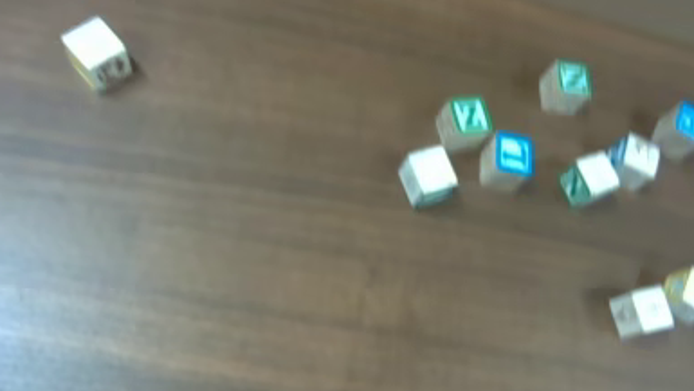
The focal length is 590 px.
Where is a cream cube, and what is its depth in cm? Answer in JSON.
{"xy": [640, 309], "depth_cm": 43.1}
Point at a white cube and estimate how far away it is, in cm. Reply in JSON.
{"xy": [96, 49], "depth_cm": 39.7}
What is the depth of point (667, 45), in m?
0.555
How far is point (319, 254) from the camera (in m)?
0.420
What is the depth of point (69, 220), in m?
0.388
